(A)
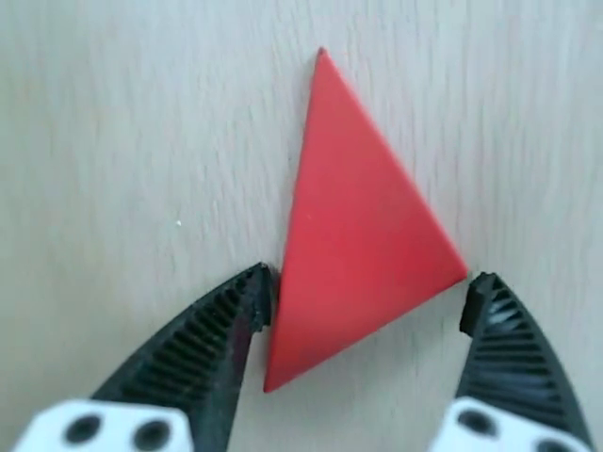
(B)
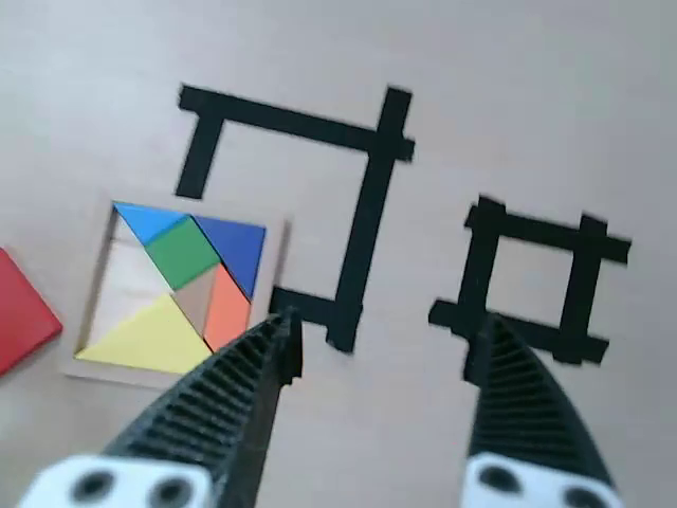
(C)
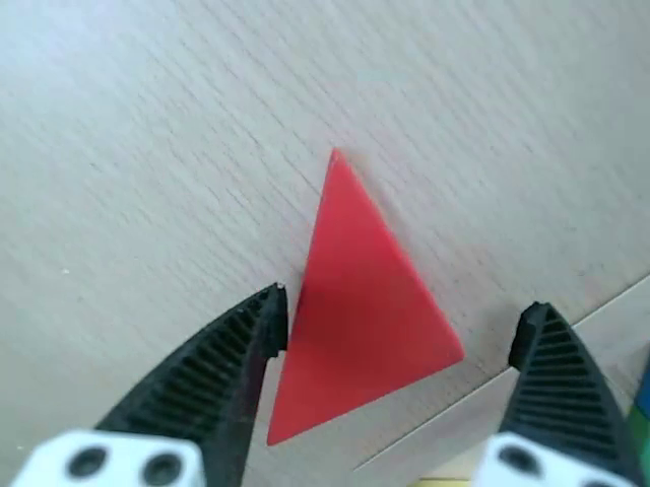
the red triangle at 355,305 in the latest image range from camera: 4.9 inches.
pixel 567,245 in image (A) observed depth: 4.8 inches.
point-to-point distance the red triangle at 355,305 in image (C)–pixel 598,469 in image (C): 2.6 inches.
